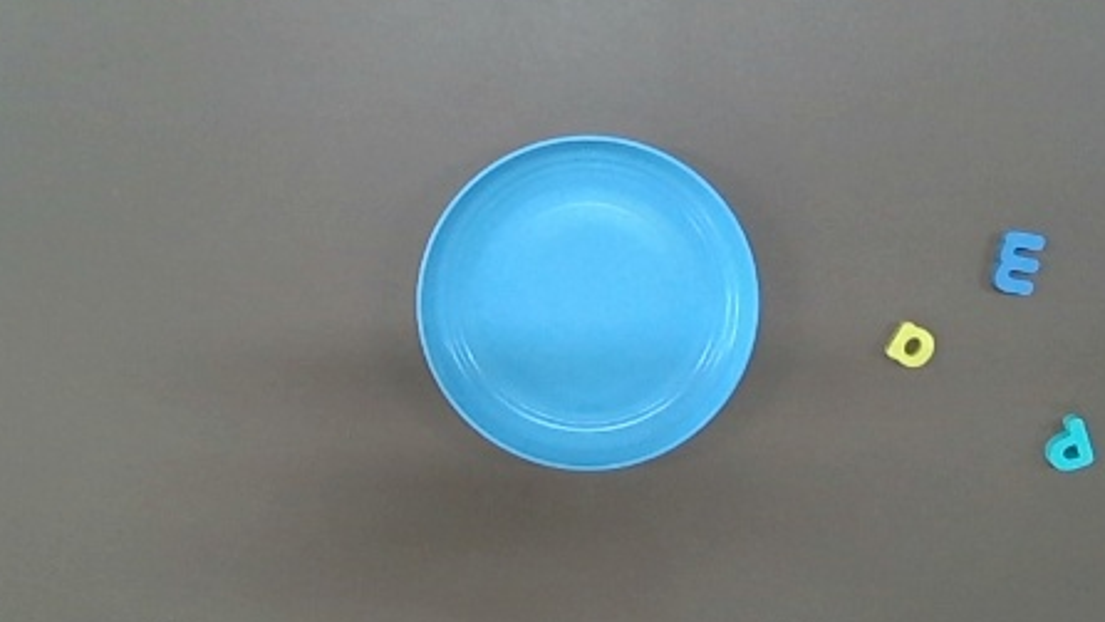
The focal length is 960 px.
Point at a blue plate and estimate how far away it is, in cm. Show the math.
Location: (590, 303)
Edges: (417, 303), (759, 303)
Span in pixels = 759 − 417 = 342 px
True span ≈ 19.7 cm
Distance = focal length × true span ÷ span in pixels = 960 × 19.7 ÷ 342 = 55.3 cm
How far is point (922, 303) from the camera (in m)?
0.576
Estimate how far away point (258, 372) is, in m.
0.592
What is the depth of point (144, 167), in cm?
57.3
